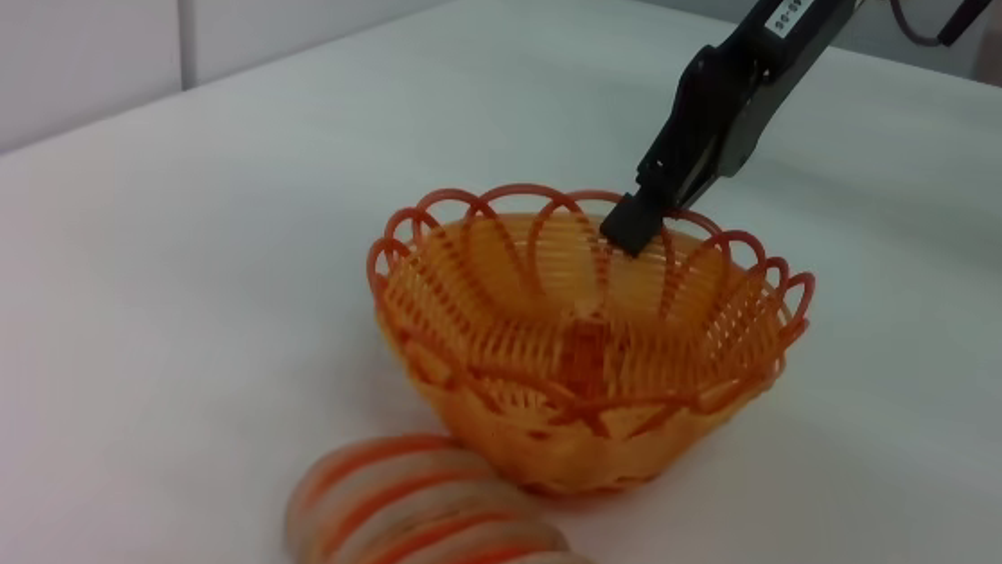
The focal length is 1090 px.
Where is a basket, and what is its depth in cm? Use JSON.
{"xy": [580, 363], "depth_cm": 38.3}
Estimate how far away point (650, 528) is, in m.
0.33
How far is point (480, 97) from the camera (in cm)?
64.4
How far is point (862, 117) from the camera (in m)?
0.70
